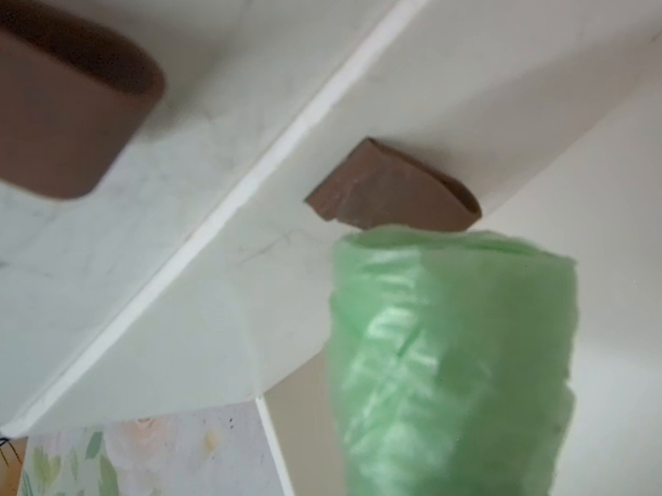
Input: Does the surface at (251, 298) appear deeper in the image than the surface at (302, 27)?
(1) Yes (2) No
Output: (1)
Input: Checking: how far is the surface at (394, 81) from my camera right now?
(1) 3.7 in (2) 1.6 in (3) 2.4 in (4) 1.1 in
Output: (1)
Input: What is the depth value of the surface at (255, 260)?
(1) 9.8 in (2) 2.6 in (3) 5.1 in
Output: (3)
Input: I need to know which is nearer the camera, the surface at (74, 163) or the surface at (90, 294).
(1) the surface at (74, 163) (2) the surface at (90, 294)
Output: (1)
